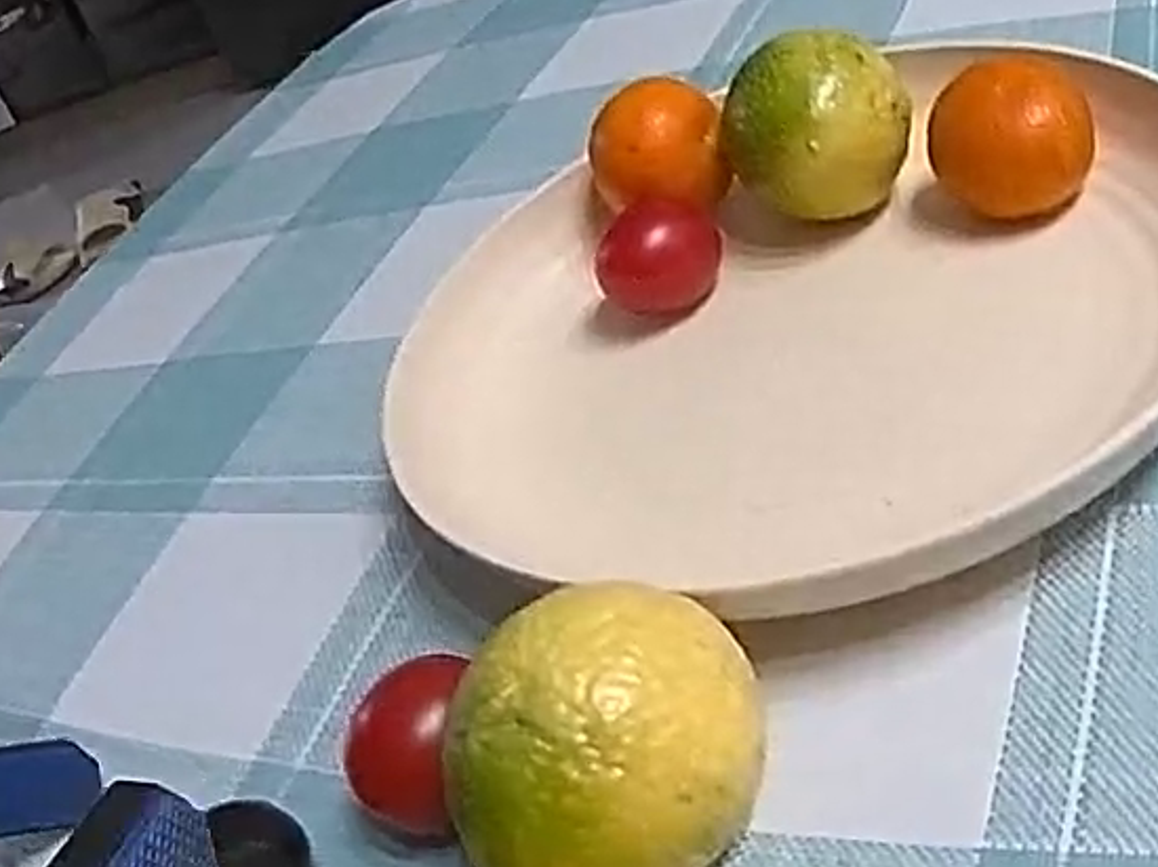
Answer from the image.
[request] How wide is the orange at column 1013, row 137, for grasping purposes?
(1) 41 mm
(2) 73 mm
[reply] 1
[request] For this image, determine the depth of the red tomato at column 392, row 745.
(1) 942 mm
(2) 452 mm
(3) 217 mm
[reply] 3
